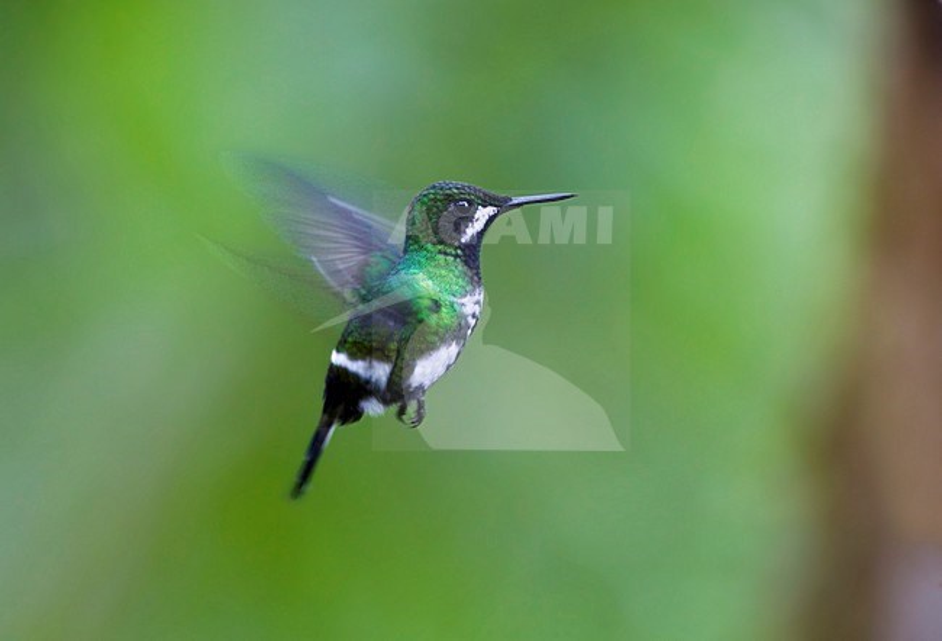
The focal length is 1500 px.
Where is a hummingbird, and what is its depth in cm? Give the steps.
Pixel: (393, 292)
Endpoints: (300, 495), (425, 187)
Size in the image = √((425 - 300)² + (495 - 187)²) = 332 px
Physical size ≈ 5.6 cm
Distance from the camera = focal length · physical size / size in the image = 1500 · 5.6 / 332 = 25.3 cm
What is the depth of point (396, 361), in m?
0.25
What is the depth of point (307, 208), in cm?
25.6
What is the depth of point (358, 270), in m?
0.26
